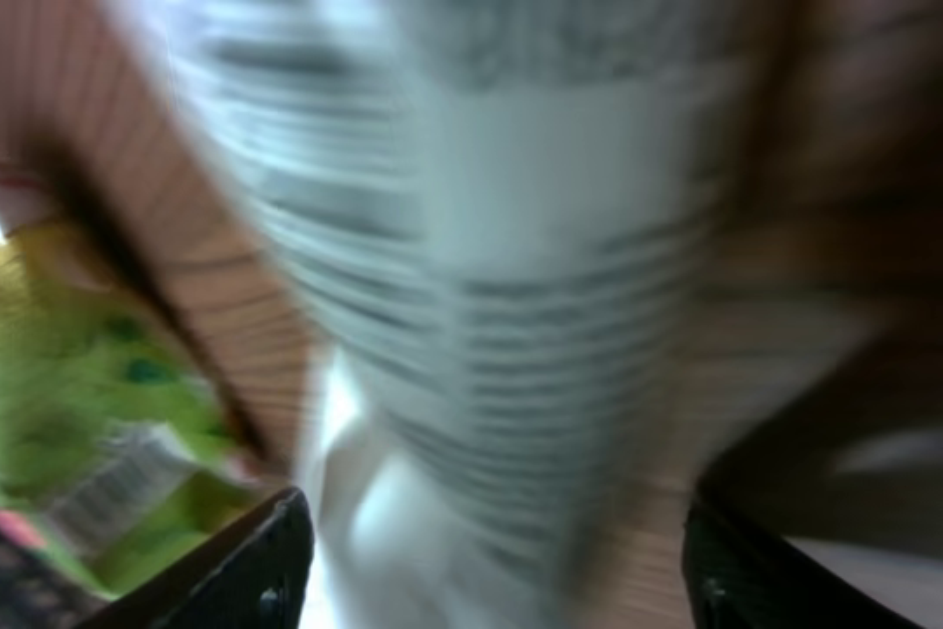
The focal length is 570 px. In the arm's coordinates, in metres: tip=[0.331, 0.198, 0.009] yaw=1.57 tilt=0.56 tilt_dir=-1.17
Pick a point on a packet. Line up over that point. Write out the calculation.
Packet: at (100, 462)
Spot straight below the gripper: (531, 466)
Gap right in the picture ≈ -0.122 m
Gap up in the picture ≈ -0.046 m
Picture right, in the arm's axes = (cos(yaw), sin(yaw)) = (cos(1.57), sin(1.57)) = (0.001, 1.000)
Picture up, in the arm's axes = (-sin(yaw), cos(yaw)) = (-1.000, 0.001)
Move = gap right * picture right + gap up * picture up = -0.122 * (0.001, 1.000) + (-0.046) * (-1.000, 0.001) = (0.046, -0.122) m
New position = tip + move = (0.331, 0.198) + (0.046, -0.122) = (0.377, 0.076) m
Length of the move = sqrt(0.046^2 + (-0.122)^2) = 0.130 m
Lined up before the move (within 0.02 m)? 0.130 >= 0.02, so no
